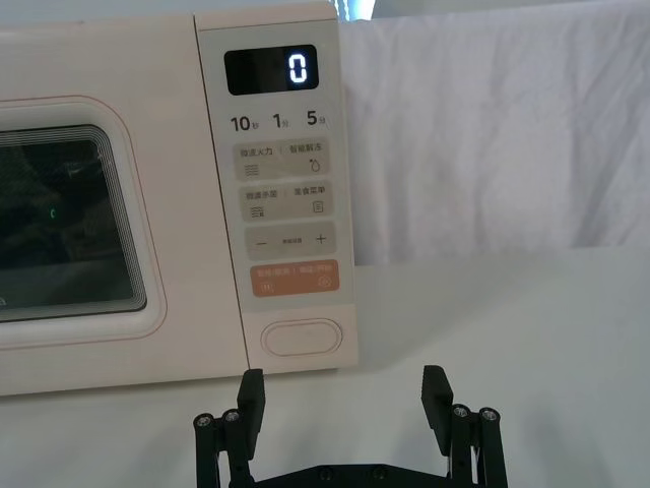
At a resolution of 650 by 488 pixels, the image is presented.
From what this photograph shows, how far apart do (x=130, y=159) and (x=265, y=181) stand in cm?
8.2

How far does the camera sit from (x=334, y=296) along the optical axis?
273 mm

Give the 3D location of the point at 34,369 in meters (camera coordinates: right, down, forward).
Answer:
(-0.208, 0.088, 0.284)

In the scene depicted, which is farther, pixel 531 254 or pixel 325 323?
pixel 531 254

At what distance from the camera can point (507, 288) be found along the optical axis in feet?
1.402

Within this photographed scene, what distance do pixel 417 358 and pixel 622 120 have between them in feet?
1.543

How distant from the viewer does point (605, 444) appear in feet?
0.766

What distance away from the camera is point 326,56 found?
0.225 meters

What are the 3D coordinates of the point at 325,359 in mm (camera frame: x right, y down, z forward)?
(1, 82, 291)

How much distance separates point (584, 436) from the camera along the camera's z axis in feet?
0.786

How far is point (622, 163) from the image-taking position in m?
0.554

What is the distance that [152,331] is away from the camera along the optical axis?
0.911 feet

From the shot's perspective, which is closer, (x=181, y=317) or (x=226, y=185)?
(x=226, y=185)

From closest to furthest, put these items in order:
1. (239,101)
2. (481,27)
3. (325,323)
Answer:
1. (239,101)
2. (325,323)
3. (481,27)

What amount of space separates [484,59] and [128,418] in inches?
21.68

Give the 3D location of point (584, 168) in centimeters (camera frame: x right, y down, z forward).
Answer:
(36.5, -11.0, 55.7)

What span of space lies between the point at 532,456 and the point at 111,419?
0.273 m

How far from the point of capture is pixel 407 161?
55.6 centimetres

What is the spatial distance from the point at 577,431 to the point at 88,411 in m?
0.328

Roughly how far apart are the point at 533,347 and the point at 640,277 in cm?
20.7

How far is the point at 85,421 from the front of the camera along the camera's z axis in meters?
0.277

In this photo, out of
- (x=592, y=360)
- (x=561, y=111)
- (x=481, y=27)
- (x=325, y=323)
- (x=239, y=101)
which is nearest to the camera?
(x=239, y=101)

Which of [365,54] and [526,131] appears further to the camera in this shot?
[526,131]
